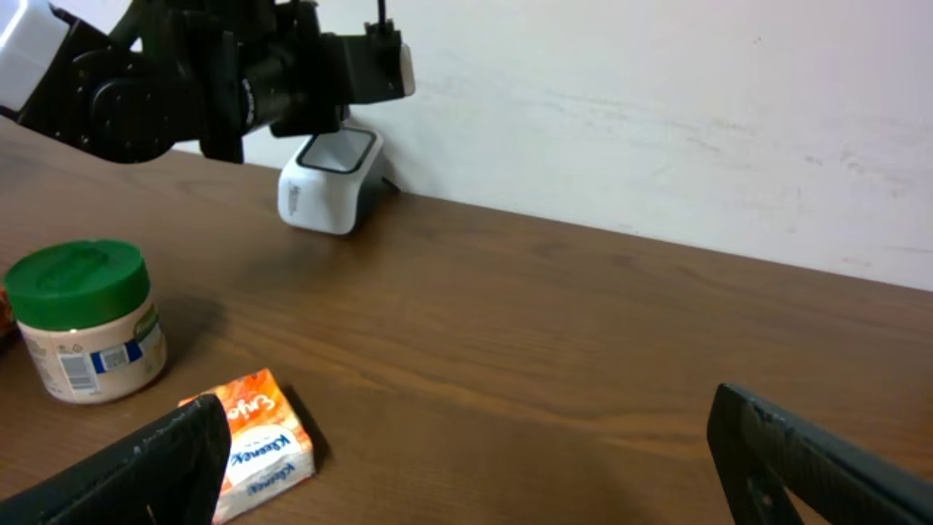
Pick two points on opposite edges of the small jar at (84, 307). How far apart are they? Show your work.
True size ≈ 9.8 cm
Edges: (66, 243), (110, 399)
Size in the image = sqrt((110 - 66)^2 + (399 - 243)^2) = 162 px
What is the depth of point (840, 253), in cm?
56.1
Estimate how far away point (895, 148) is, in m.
0.500
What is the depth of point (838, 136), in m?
0.505
